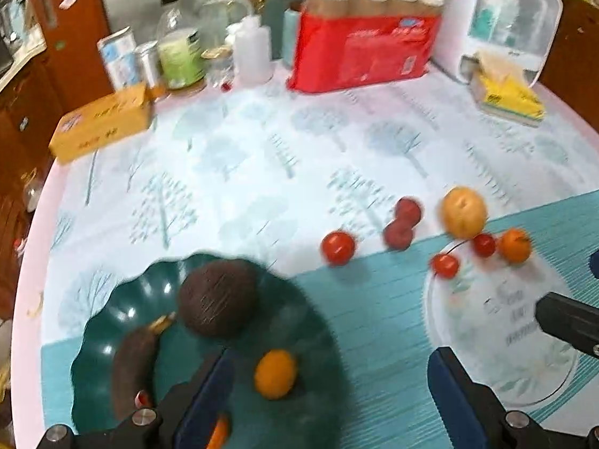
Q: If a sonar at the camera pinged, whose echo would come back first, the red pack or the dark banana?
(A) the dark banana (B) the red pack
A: A
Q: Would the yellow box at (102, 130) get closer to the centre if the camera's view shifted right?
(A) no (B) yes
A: A
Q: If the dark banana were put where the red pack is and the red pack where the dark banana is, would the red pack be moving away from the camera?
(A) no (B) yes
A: A
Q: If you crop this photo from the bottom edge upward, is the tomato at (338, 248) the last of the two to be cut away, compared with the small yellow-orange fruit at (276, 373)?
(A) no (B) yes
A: B
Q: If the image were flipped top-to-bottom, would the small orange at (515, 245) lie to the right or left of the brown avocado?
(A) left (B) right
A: B
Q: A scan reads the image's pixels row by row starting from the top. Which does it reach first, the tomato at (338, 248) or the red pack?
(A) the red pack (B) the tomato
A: A
